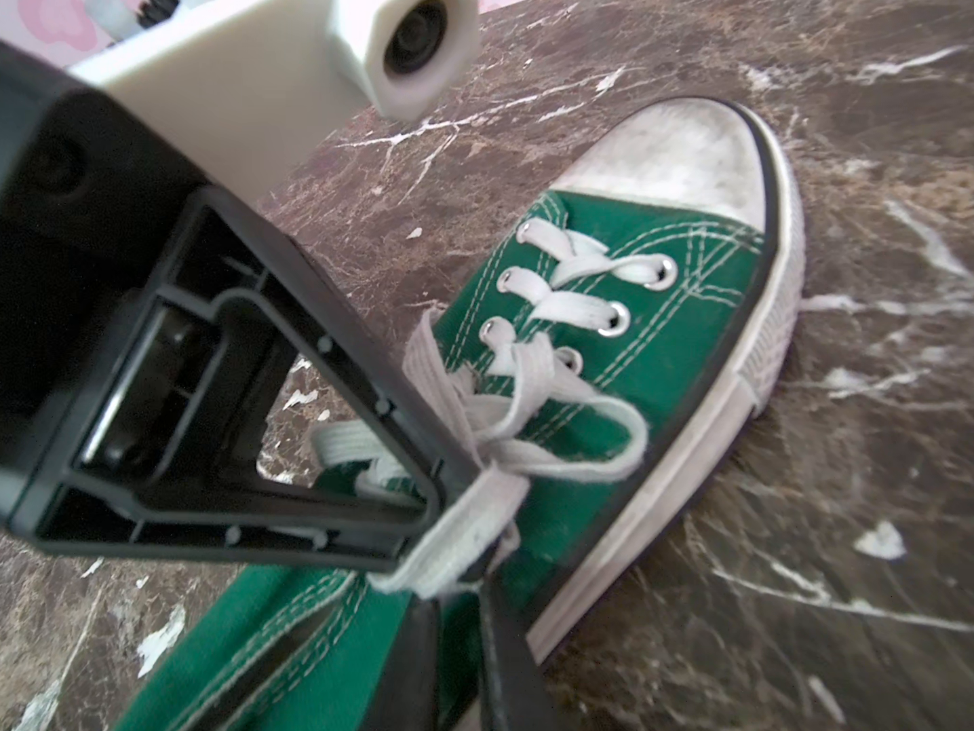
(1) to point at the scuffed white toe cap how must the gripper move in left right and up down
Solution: right by 69 mm, up by 72 mm
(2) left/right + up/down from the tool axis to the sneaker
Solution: right by 39 mm, up by 27 mm
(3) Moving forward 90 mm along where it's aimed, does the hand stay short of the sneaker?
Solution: no
